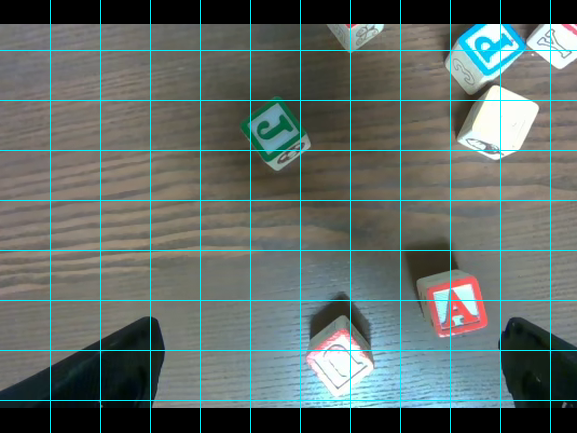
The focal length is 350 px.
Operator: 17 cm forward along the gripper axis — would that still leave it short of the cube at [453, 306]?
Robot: no
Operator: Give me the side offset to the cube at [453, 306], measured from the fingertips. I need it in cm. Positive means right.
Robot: +7.2
